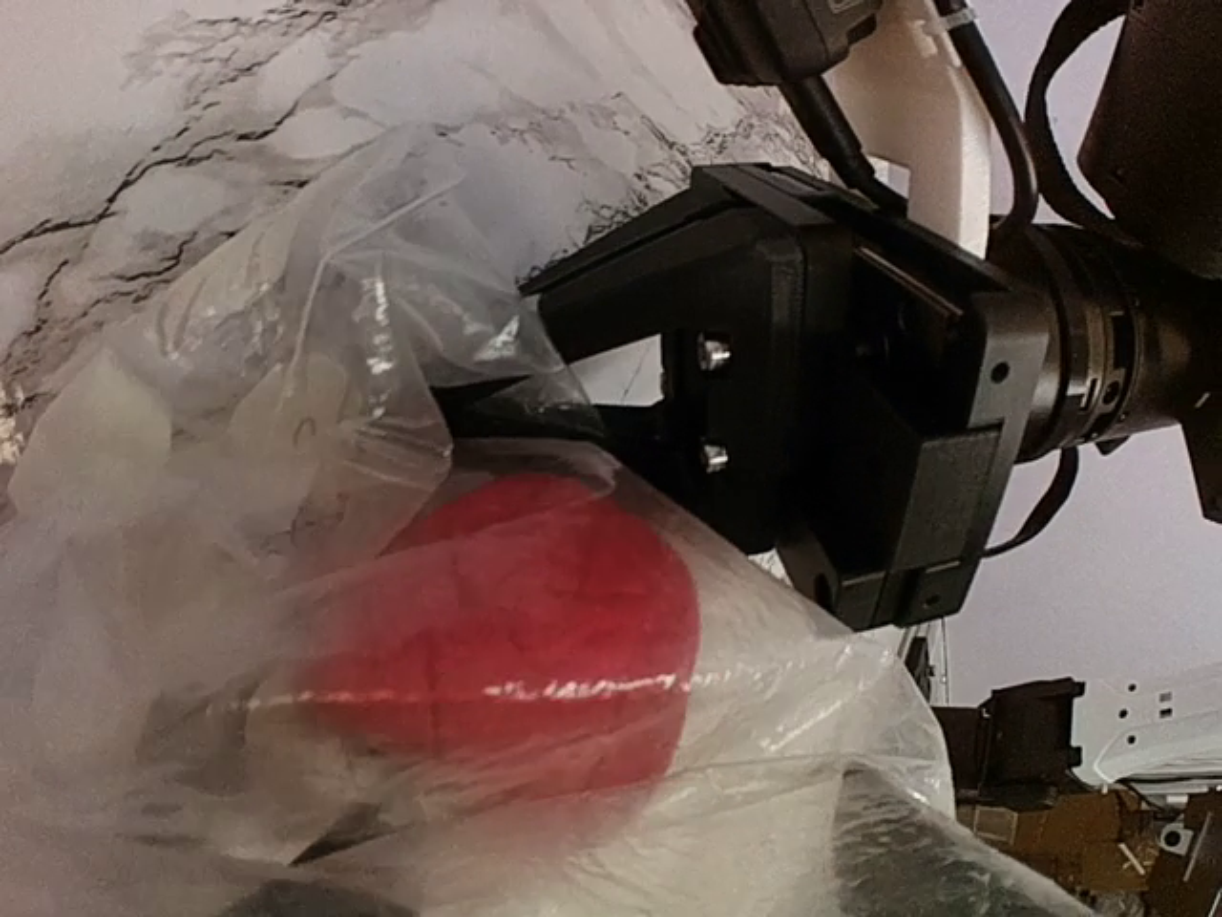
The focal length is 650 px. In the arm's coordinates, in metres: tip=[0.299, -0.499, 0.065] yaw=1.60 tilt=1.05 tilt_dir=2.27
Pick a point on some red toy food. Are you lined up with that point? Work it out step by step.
Red toy food: pixel (520, 644)
Spot straight below the gripper: (429, 745)
Gap right in the image ≈ -0.025 m (as if seen from straight overhead; perspective puts the point's pixel right of the landing spot)
Gap up in the image ≈ 0.030 m
Image right, in the arm's axes = (cos(yaw), sin(yaw)) = (cos(1.60), sin(1.60)) = (-0.029, 1.000)
Image up, in the arm's axes = (-sin(yaw), cos(yaw)) = (-1.000, -0.029)
Move = gap right × image right + gap up × image up = -0.025 × (-0.029, 1.000) + 0.030 × (-1.000, -0.029) = (-0.029, -0.026) m
Target = tip + move = (0.299, -0.499) + (-0.029, -0.026) = (0.270, -0.525) m
Distance to move = √((-0.029)² + (-0.026)²) = 0.039 m
Lined up (within 0.02 m)? 0.039 ≥ 0.02, so no
